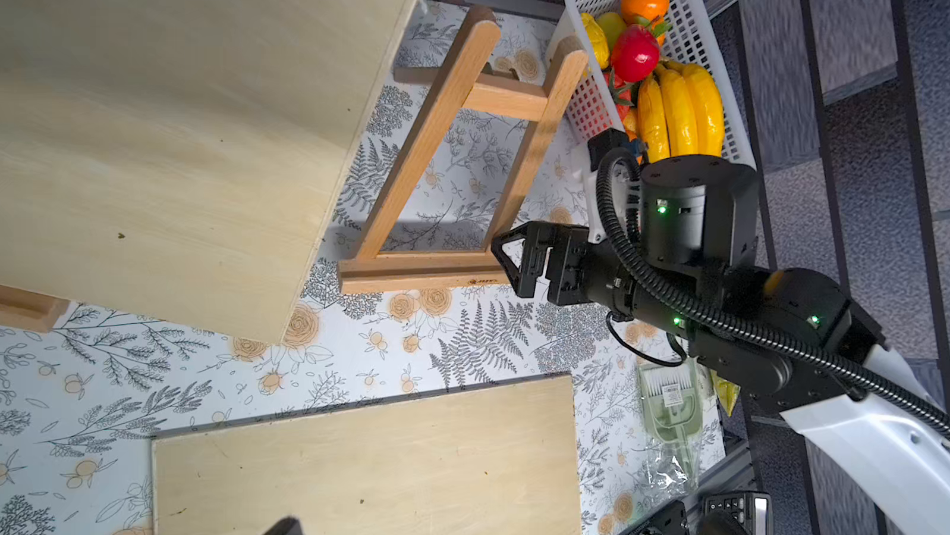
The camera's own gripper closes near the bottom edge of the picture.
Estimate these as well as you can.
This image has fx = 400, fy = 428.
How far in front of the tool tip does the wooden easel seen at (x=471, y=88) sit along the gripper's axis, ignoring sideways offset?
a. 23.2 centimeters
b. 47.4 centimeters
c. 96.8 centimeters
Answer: a
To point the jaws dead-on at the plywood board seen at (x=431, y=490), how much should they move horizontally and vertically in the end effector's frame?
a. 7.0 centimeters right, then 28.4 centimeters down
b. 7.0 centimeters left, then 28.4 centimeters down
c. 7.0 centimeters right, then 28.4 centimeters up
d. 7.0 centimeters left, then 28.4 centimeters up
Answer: b
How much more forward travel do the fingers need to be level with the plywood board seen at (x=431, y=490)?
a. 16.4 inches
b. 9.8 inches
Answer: b
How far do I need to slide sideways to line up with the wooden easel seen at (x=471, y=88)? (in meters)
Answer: 0.015 meters left.
